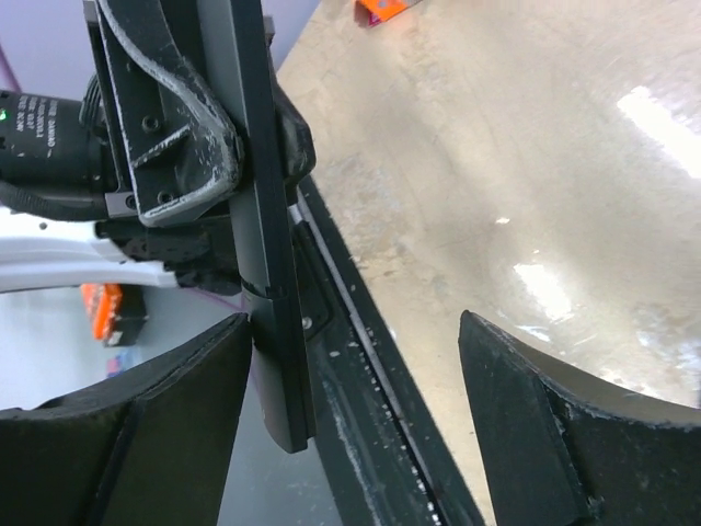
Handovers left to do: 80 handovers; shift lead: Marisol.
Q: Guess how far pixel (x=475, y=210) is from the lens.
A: ~36.1 centimetres
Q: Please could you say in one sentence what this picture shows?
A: A robot's open dark jaws are seen from above a shiny, mottled pale surface, with a long slim black object and part of another mechanical arm on the left.
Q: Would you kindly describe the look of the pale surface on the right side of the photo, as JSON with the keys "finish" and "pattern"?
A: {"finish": "shiny", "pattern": "mottled"}
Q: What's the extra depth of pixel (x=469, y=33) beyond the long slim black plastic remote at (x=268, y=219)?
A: ~25.6 centimetres
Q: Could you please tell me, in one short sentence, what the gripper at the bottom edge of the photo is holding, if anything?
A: Its two jaws are open and don't appear to be gripping anything.
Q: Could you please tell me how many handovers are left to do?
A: There are 80 handovers left to do.
